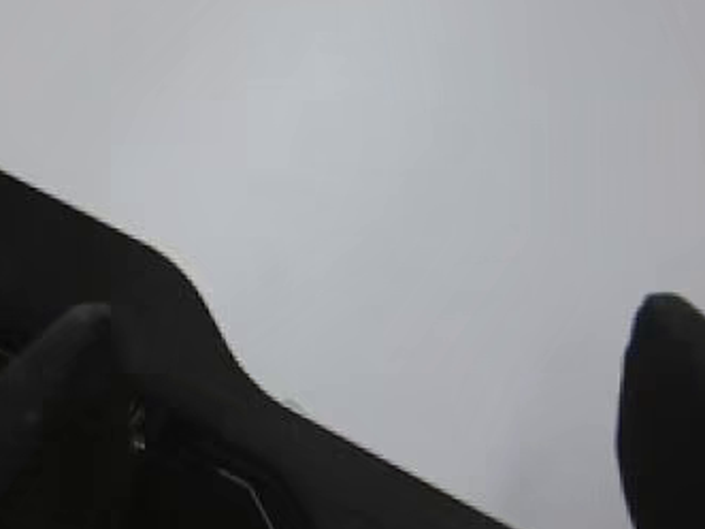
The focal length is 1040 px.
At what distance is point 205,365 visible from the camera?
1038mm

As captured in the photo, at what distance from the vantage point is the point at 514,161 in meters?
0.335

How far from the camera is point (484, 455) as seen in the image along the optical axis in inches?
12.69

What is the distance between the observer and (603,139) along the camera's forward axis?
334 mm

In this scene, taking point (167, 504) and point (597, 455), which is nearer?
point (597, 455)

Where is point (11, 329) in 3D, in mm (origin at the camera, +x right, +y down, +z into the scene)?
(-333, 62, 1052)

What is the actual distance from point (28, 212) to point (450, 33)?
31.81 inches

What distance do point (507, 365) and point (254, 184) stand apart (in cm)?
9.9

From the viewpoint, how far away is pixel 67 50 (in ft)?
1.149

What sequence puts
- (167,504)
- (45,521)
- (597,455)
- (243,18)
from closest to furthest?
(45,521), (597,455), (243,18), (167,504)

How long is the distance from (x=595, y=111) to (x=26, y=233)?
2.733 feet

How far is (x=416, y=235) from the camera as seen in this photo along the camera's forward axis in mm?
334

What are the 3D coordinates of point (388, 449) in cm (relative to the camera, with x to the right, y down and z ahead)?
(1.1, 5.6, 32.5)

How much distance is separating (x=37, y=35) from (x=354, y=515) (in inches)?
29.13

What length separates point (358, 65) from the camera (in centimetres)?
34.3

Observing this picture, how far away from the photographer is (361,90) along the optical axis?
0.342 metres

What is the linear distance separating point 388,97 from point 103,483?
24.2 cm

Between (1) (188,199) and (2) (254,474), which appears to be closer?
(1) (188,199)

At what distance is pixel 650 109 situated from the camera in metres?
0.335

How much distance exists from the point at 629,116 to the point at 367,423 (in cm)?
12.9

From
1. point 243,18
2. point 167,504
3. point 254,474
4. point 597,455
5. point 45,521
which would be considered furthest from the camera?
point 254,474

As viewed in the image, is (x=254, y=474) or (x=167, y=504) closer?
(x=167, y=504)

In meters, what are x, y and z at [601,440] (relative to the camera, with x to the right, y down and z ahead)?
(0.075, 0.053, 0.321)
